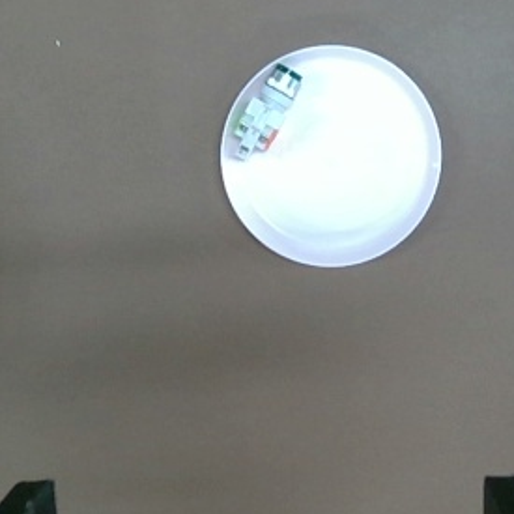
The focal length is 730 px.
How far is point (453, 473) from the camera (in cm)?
65.3
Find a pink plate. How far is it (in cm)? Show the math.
Pixel: (352, 191)
Edge pixels: (331, 45), (331, 268)
Apparent size = 268 - 45 = 223 px
Actual size ≈ 18.7 cm
Distance = focal length · actual size / apparent size = 730 · 18.7 / 223 = 61.2 cm
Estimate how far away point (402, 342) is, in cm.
64.0
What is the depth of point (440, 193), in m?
0.623
